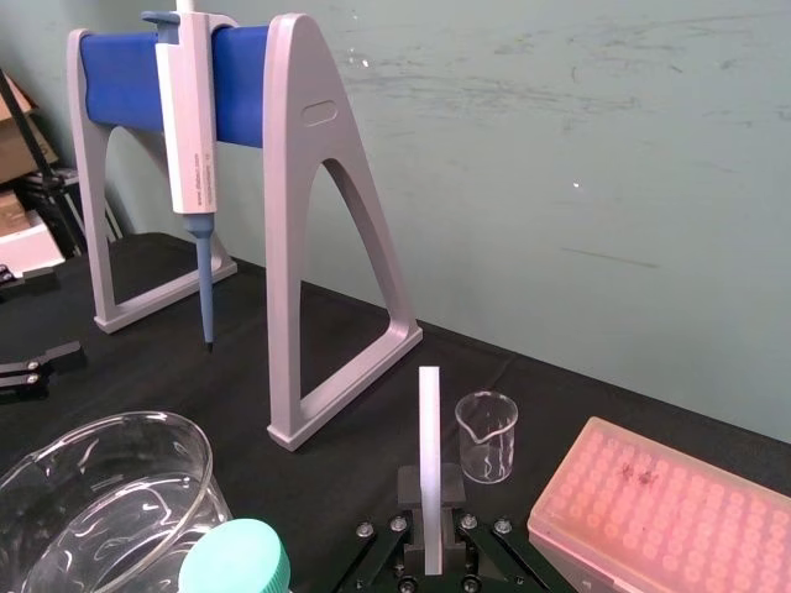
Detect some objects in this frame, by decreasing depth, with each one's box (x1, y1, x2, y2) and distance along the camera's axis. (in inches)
- cardboard box: [0, 75, 58, 183]; 55.6 in
- cardboard box: [0, 191, 30, 237]; 54.2 in
- small glass beaker: [455, 390, 518, 484]; 12.8 in
- black metal part: [0, 342, 87, 404]; 11.2 in
- tube with turquoise cap: [142, 11, 218, 351]; 11.2 in
- gray and blue pipette stand: [68, 14, 421, 451]; 10.6 in
- pink pipette tip box: [528, 418, 791, 593]; 9.6 in
- small glass beaker: [0, 411, 229, 593]; 9.4 in
- tube with turquoise cap: [178, 519, 290, 593]; 6.4 in

